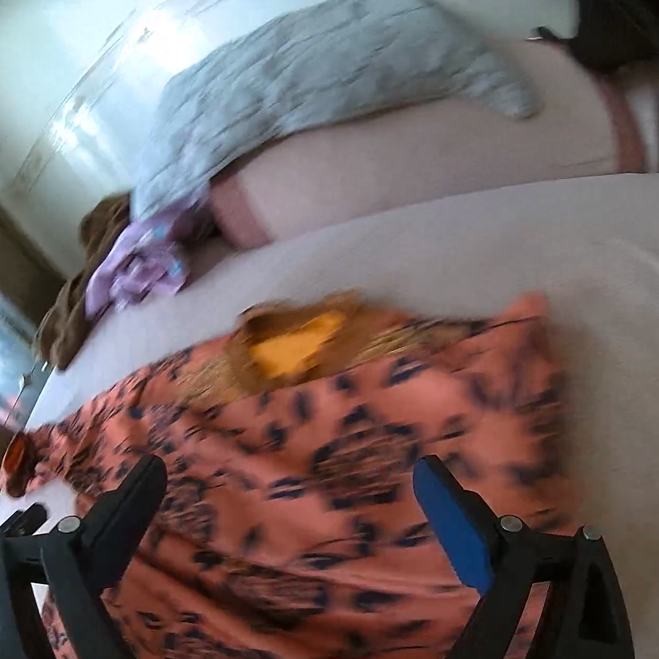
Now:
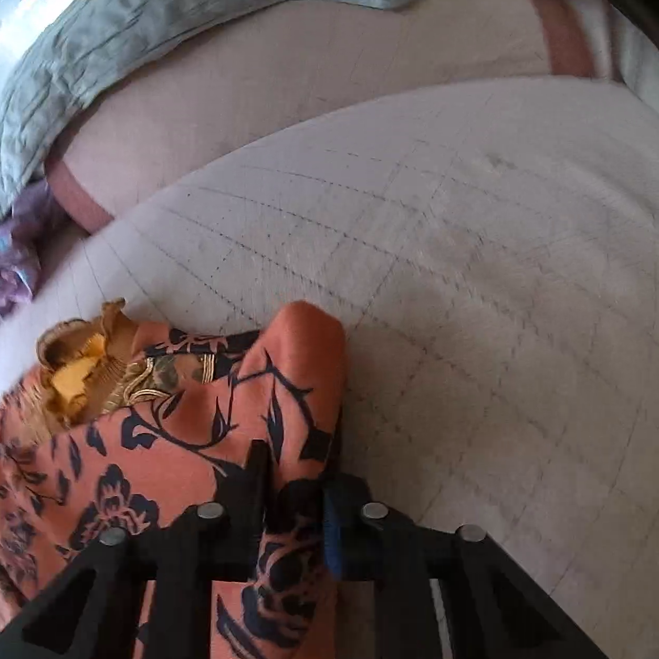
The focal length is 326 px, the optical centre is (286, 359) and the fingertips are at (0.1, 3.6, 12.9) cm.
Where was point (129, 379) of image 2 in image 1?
[383, 342]
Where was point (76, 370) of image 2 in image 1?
[306, 338]
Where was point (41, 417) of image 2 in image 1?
[229, 380]
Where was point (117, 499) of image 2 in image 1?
[370, 431]
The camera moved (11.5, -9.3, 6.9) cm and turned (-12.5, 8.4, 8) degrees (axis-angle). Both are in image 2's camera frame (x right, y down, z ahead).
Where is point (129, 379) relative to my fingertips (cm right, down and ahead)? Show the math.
Same point in image 1: (383, 342)
Lens distortion: too large to triangulate
Depth by eye ≈ 18.1 cm
Right of the camera ≈ -9.5 cm
Down from the camera ≈ 1.2 cm
Offset = (right, down, depth) − fingertips = (-9.5, 1.2, 18.1) − (0.1, 3.6, 12.9) = (-9.6, -2.4, 5.2) cm
Is that point where the fingertips would close? no
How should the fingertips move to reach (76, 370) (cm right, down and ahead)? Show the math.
Same point in image 1: (306, 338)
Lens distortion: too large to triangulate
Depth by eye ≈ 20.7 cm
Right of the camera ≈ -15.7 cm
Down from the camera ≈ 0.8 cm
Offset = (right, down, depth) − fingertips = (-15.7, 0.8, 20.7) − (0.1, 3.6, 12.9) = (-15.8, -2.8, 7.8) cm
Is that point where the fingertips would close? no
